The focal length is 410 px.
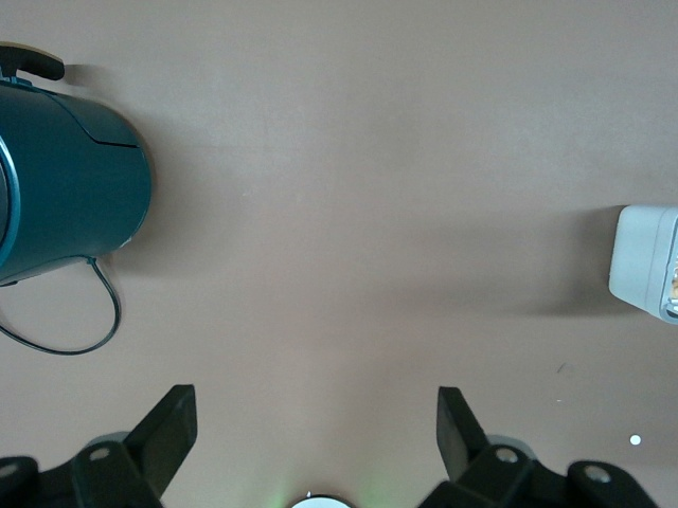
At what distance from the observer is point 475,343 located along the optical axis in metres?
0.650

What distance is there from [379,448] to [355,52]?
0.622 m

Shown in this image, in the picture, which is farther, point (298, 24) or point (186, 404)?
point (298, 24)

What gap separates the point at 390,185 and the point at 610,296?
15.14 inches

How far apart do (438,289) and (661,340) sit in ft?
1.204

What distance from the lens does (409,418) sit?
679 millimetres

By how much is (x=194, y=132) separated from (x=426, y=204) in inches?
13.98

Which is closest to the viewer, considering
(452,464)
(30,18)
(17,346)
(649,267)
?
(452,464)

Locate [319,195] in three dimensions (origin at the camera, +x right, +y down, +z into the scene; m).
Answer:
(-0.034, -0.094, 0.608)

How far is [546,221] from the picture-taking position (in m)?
0.610

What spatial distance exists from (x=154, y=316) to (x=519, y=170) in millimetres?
603

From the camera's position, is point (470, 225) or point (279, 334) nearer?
point (470, 225)

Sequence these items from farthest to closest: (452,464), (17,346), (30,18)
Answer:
(17,346), (30,18), (452,464)

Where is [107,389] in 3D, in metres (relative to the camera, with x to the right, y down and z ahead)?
(-0.392, 0.220, 0.679)

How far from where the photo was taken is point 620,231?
1.946 ft

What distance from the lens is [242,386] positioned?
672 millimetres

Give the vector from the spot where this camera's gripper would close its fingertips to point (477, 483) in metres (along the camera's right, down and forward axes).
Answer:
(0.041, -0.011, -0.071)

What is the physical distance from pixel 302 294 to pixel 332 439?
258 mm

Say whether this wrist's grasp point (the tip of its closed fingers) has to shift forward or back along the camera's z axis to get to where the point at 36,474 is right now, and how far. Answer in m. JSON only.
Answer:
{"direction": "back", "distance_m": 0.063}

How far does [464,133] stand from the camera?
0.588 m

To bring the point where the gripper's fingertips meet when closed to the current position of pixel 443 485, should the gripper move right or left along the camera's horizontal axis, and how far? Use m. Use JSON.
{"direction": "right", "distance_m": 0.032}

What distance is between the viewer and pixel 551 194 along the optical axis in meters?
0.602

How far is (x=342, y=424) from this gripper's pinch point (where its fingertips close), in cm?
56.2

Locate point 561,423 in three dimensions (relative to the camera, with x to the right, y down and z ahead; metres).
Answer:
(0.365, 0.275, 0.677)

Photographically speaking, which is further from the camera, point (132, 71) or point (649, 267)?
point (132, 71)

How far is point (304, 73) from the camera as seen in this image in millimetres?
575

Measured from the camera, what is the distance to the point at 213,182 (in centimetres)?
60.8
